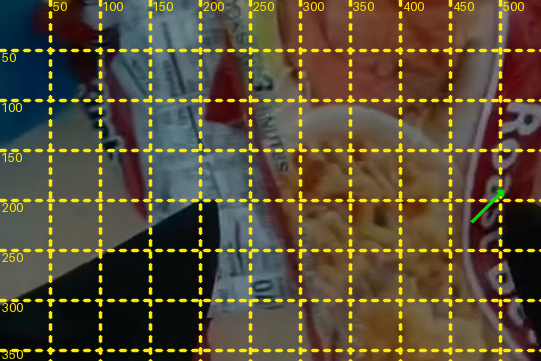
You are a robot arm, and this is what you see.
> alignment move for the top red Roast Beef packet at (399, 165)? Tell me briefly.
Roughly 0.2 inches right and 0.5 inches up.
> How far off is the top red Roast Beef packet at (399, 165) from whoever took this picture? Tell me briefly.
Looks like 4.2 inches.
